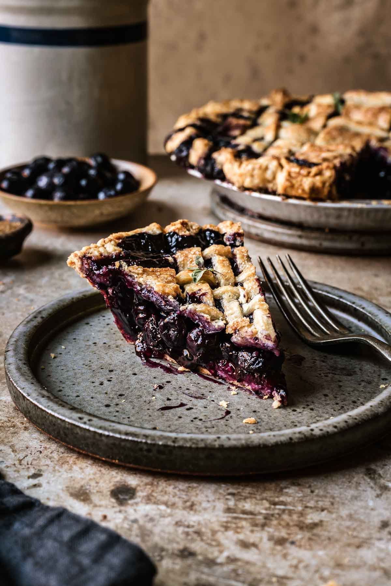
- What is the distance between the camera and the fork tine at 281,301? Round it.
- about 52 cm
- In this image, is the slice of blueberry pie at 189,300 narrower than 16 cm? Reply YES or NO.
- YES
